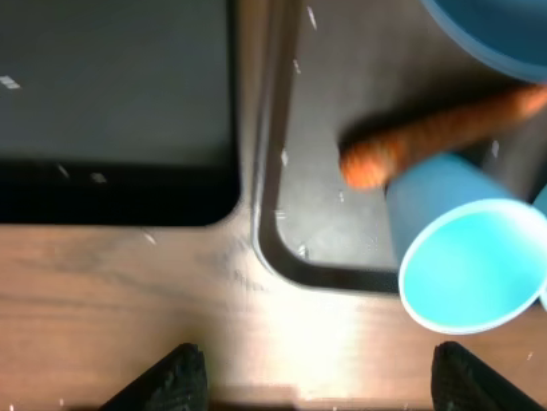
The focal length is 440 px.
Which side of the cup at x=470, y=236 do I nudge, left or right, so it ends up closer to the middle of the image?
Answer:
right
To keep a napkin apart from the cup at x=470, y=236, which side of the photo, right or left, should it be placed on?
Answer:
left
